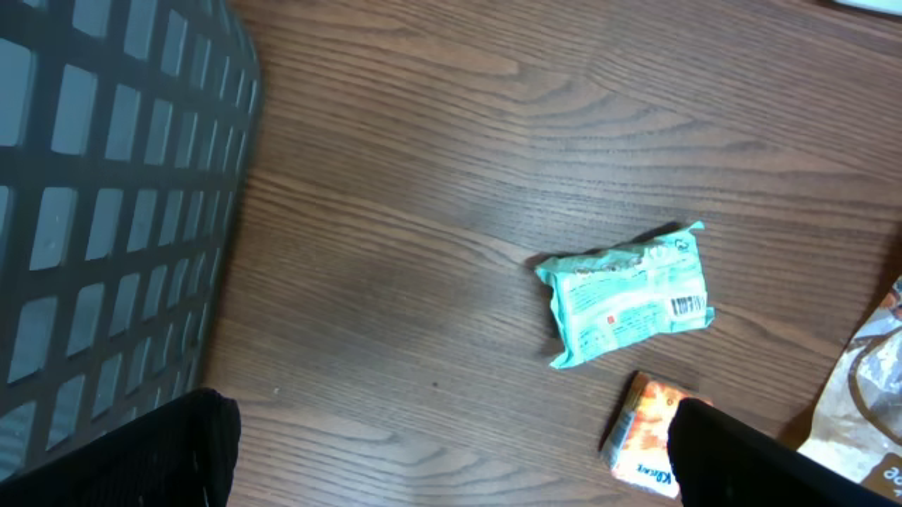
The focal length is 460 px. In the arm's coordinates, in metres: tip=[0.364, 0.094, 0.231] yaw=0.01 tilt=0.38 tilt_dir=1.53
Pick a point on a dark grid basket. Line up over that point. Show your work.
Dark grid basket: pixel (133, 89)
Spot straight below the gripper: (444, 274)
Error right in the image: about -0.111 m
Error up in the image: about 0.085 m
Image right, in the arm's axes = (cos(yaw), sin(yaw)) = (cos(0.01), sin(0.01)) = (1.000, 0.010)
Image up, in the arm's axes = (-sin(yaw), cos(yaw)) = (-0.010, 1.000)
Move = error right * image right + error up * image up = -0.111 * (1.000, 0.010) + 0.085 * (-0.010, 1.000) = (-0.112, 0.084) m
Target = tip + move = (0.364, 0.094) + (-0.112, 0.084) = (0.252, 0.178) m
Distance to move = sqrt((-0.112)^2 + 0.084^2) = 0.140 m
Lined up before moving (within 0.02 m)? 0.140 >= 0.02, so no
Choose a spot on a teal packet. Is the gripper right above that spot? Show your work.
Teal packet: pixel (630, 293)
Spot straight below the gripper: (444, 274)
Error right in the image: about 0.127 m
Error up in the image: about -0.008 m
Image right, in the arm's axes = (cos(yaw), sin(yaw)) = (cos(0.01), sin(0.01)) = (1.000, 0.010)
Image up, in the arm's axes = (-sin(yaw), cos(yaw)) = (-0.010, 1.000)
Move = error right * image right + error up * image up = 0.127 * (1.000, 0.010) + (-0.008) * (-0.010, 1.000) = (0.127, -0.007) m
Target = tip + move = (0.364, 0.094) + (0.127, -0.007) = (0.491, 0.087) m
Distance to move = sqrt(0.127^2 + (-0.007)^2) = 0.127 m
Lined up (within 0.02 m)? 0.127 >= 0.02, so no
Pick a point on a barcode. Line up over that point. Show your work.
Barcode: pixel (687, 304)
Spot straight below the gripper: (444, 274)
Error right in the image: about 0.170 m
Error up in the image: about -0.017 m
Image right, in the arm's axes = (cos(yaw), sin(yaw)) = (cos(0.01), sin(0.01)) = (1.000, 0.010)
Image up, in the arm's axes = (-sin(yaw), cos(yaw)) = (-0.010, 1.000)
Move = error right * image right + error up * image up = 0.170 * (1.000, 0.010) + (-0.017) * (-0.010, 1.000) = (0.170, -0.015) m
Target = tip + move = (0.364, 0.094) + (0.170, -0.015) = (0.534, 0.079) m
Distance to move = sqrt(0.170^2 + (-0.015)^2) = 0.171 m
Lined up before moving (within 0.02 m)? 0.171 >= 0.02, so no
